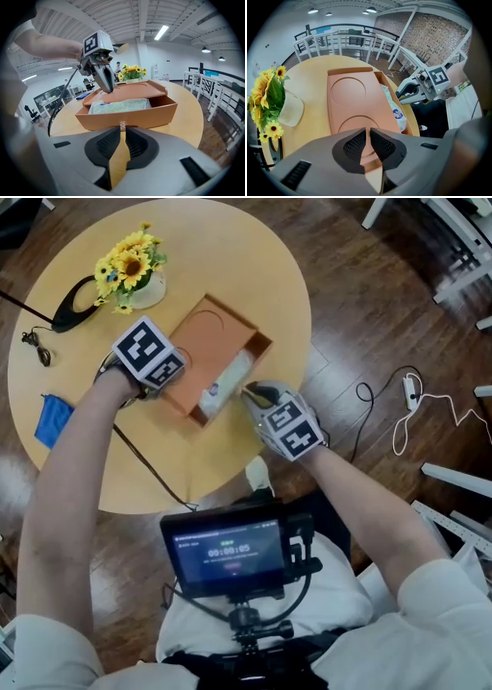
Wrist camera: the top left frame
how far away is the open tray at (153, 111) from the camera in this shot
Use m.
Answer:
0.106 meters.
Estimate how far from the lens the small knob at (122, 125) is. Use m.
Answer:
0.112 meters.
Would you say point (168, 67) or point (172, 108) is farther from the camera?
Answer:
Point (168, 67).
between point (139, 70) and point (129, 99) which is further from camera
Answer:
Point (139, 70).
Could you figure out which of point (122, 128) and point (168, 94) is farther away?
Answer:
Point (168, 94).
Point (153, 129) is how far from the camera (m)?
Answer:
0.118 meters.
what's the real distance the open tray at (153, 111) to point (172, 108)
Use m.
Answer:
0.049 meters.
